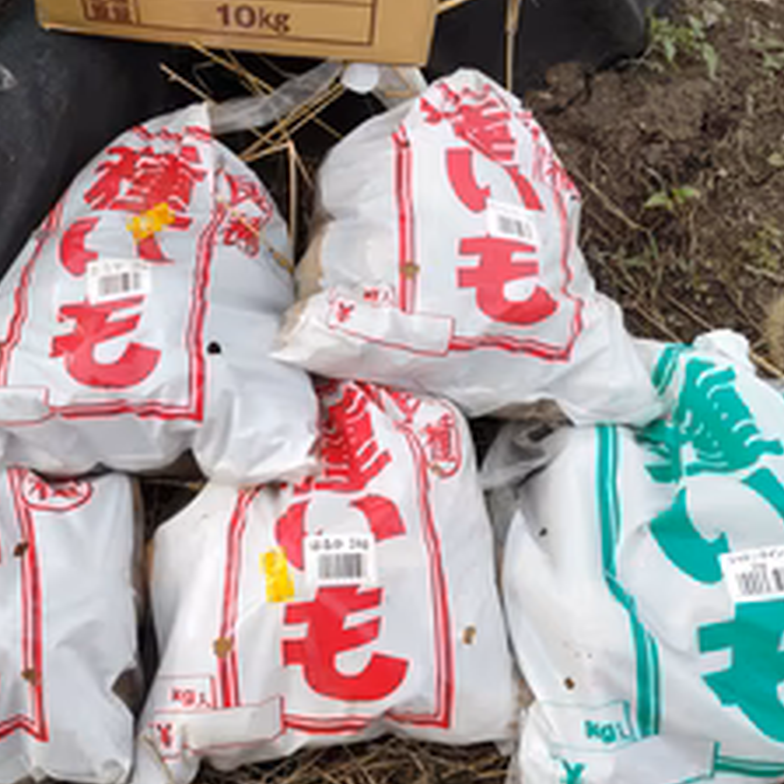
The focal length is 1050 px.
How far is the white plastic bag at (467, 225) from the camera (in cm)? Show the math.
Opposite edges: (276, 354), (643, 354)
Physical span ≈ 28.3 cm
Span in the image = 643 − 276 = 367 px
Depth = focal length × physical span ÷ span in the image = 1050 × 28.3 ÷ 367 = 81.0 cm
